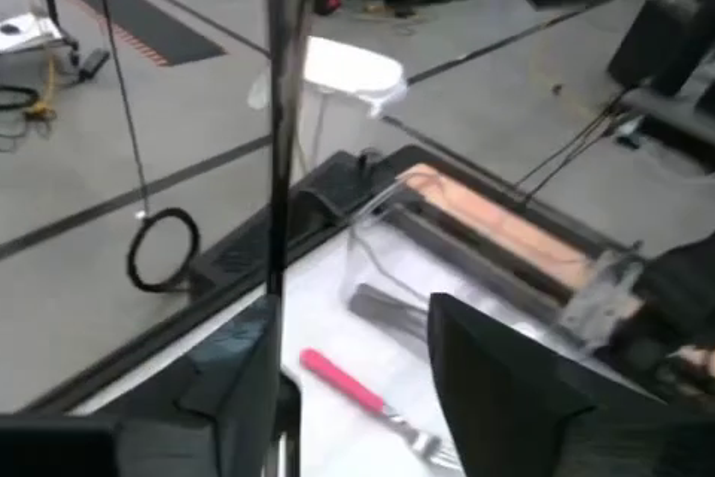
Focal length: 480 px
I need the distance between the fingertips and the pink-handled fork at (434,449). A rough figure will do. Tell me briefly. -> 39 centimeters in a straight line.
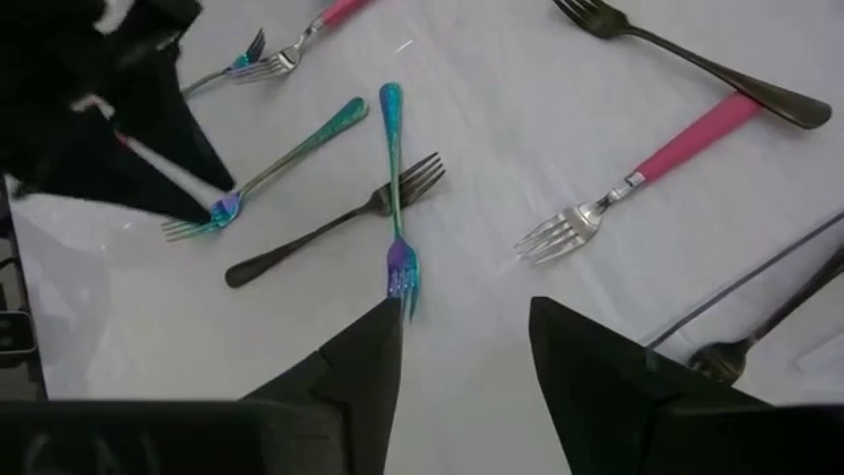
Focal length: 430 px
I need the distance between the fingertips and the teal fork at (352,116). A rough figure will do. Tell me briefly. -> 29 centimeters in a straight line.
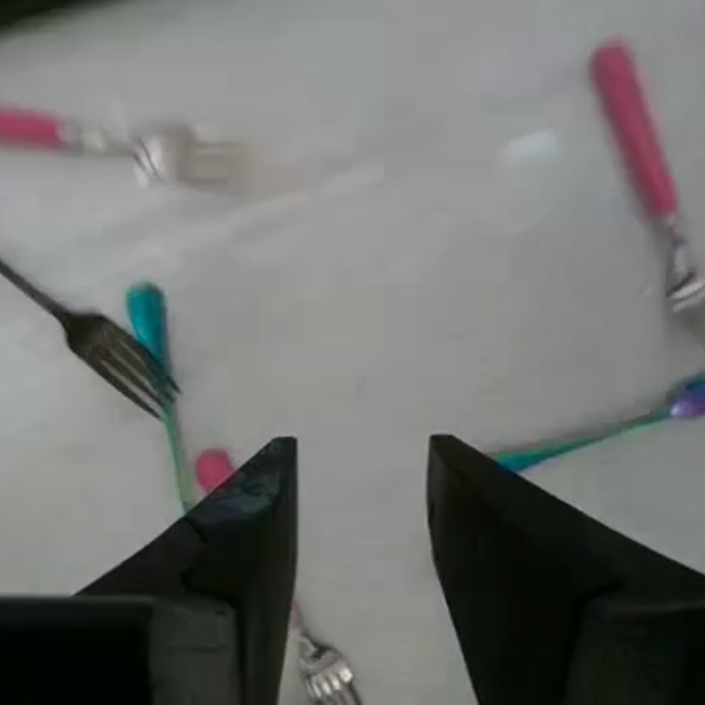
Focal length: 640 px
I need the distance between the fingertips and the dark fork at (104,345). A rough figure will do. Tell me briefly. -> 24 centimeters in a straight line.
